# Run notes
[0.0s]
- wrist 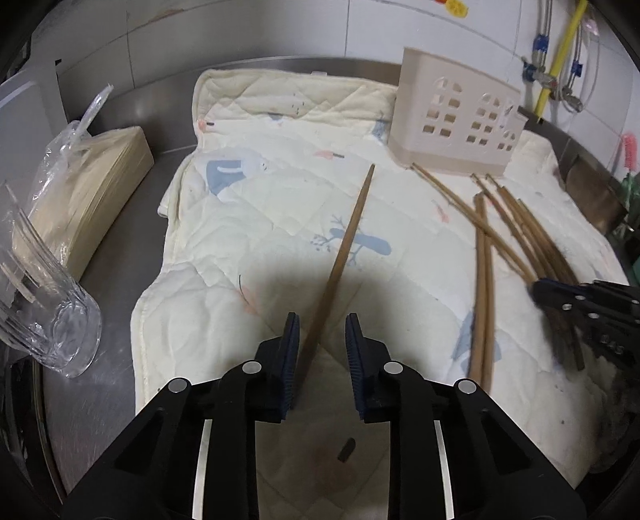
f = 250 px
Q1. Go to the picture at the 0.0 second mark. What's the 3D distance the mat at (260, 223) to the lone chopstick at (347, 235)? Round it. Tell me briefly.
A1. About 7 cm apart.

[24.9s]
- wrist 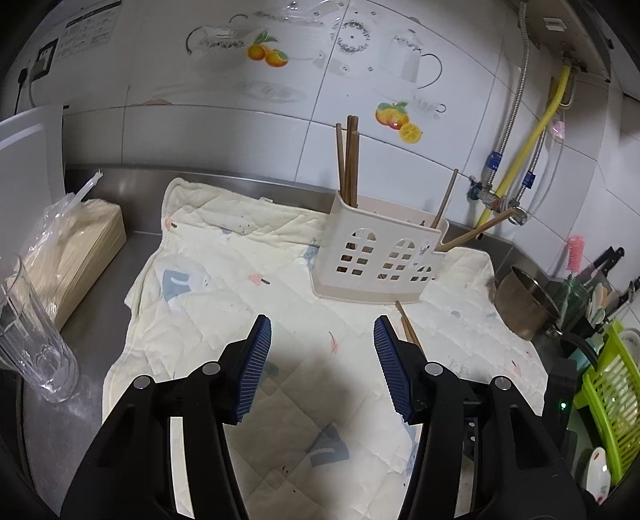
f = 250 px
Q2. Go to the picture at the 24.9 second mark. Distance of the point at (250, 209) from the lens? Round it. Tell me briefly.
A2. Roughly 36 cm from the viewpoint.

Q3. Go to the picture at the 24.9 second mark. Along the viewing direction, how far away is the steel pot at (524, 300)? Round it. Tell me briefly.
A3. Close to 37 cm.

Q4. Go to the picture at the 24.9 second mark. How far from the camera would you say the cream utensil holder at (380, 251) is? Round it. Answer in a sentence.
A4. I'd say 32 cm.

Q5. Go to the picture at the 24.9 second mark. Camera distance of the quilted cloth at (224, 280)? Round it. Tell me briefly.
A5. Around 32 cm.

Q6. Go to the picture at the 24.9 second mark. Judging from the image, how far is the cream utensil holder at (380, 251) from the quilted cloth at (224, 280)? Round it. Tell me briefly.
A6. Around 21 cm.

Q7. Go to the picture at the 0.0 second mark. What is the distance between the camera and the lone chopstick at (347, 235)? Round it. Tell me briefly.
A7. Close to 19 cm.

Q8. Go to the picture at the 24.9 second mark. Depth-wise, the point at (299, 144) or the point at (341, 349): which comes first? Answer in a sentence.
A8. The point at (341, 349) is closest.

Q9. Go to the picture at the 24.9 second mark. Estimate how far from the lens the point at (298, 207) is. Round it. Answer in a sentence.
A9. It's roughly 40 cm from the lens.

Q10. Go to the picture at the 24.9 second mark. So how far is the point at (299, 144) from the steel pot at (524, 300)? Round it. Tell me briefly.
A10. Best guess: 52 cm.

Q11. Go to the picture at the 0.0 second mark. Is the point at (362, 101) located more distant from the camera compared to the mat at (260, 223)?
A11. yes

